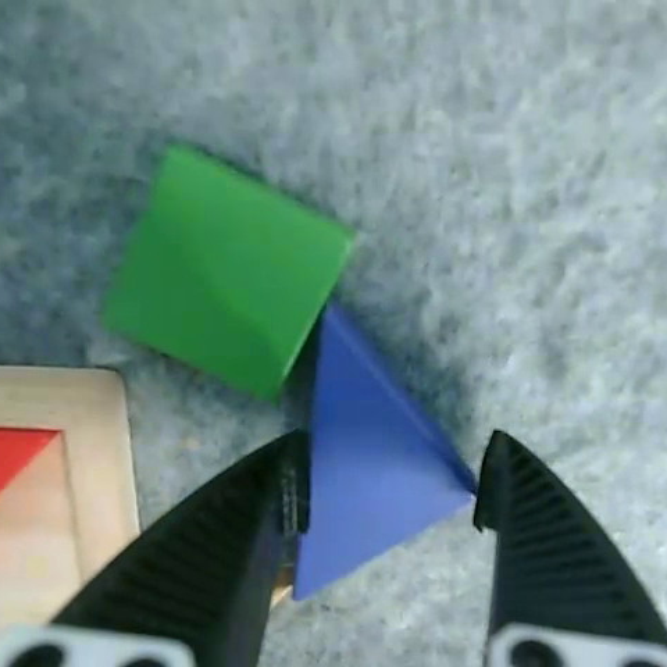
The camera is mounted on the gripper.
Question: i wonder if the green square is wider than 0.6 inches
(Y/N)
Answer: Y

